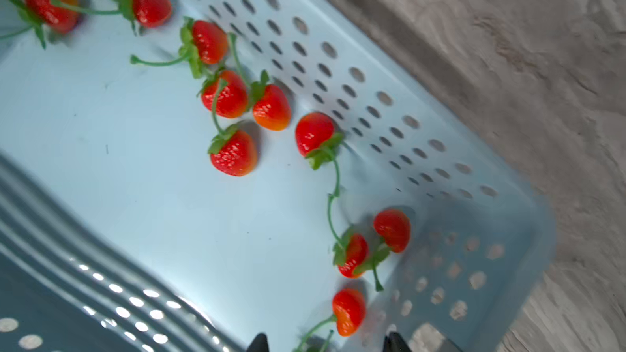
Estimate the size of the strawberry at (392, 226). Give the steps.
Physical size ≈ 2.5 cm
Edge pixels: (381, 212), (407, 243)
Apparent size = √((407 - 381)² + (243 - 212)²) = 40 px
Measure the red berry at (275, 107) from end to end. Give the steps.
Physical size ≈ 2.3 cm
Edge pixels: (263, 127), (284, 94)
Apparent size = √((284 - 263)² + (127 - 94)²) = 39 px
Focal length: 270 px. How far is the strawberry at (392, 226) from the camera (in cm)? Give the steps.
Distance from the camera = focal length × physical size / apparent size = 270 × 2.5 / 40 = 16.9 cm
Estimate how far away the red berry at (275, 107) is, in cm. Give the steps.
Distance from the camera = focal length × physical size / apparent size = 270 × 2.3 / 39 = 15.9 cm
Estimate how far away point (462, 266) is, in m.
0.131
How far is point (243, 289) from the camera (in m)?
0.172
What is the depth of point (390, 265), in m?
0.183
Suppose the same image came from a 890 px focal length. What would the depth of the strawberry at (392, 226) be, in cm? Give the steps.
Distance from the camera = focal length × physical size / apparent size = 890 × 2.5 / 40 = 55.6 cm
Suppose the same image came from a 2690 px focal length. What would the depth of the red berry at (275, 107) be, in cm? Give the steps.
Distance from the camera = focal length × physical size / apparent size = 2690 × 2.3 / 39 = 158.6 cm
